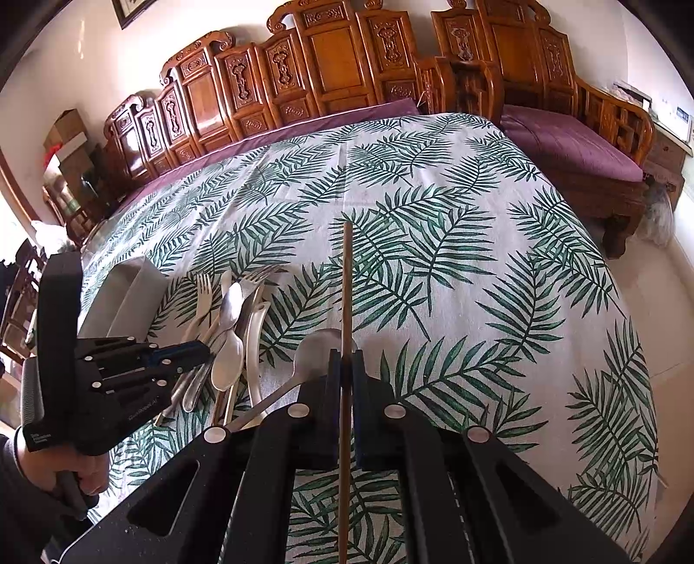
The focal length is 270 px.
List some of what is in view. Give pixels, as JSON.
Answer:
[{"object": "pale floor", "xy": [663, 312]}, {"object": "brown wooden chopstick", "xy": [346, 282]}]

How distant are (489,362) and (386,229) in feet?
0.55

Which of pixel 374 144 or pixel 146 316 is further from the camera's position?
pixel 374 144

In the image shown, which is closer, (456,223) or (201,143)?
(456,223)

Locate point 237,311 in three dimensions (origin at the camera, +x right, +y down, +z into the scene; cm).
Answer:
(-10.5, 1.8, 24.5)

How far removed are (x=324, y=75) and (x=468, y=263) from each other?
3.753 feet

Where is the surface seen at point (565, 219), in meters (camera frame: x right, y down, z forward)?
(0.259, -0.086, 0.227)

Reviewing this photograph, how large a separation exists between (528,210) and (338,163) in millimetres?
291

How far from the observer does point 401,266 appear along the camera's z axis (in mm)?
240

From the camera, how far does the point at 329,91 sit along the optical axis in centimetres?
92.6

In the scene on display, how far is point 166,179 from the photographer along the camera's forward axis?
111.1 cm

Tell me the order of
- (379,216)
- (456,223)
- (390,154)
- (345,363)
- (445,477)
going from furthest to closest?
(390,154)
(379,216)
(456,223)
(345,363)
(445,477)

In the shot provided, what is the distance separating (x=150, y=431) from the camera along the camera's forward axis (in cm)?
18.8

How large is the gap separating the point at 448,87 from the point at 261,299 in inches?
24.30

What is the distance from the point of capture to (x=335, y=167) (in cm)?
38.8

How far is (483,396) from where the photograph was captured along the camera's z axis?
155 mm

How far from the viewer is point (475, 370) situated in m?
0.17

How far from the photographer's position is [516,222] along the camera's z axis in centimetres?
23.9
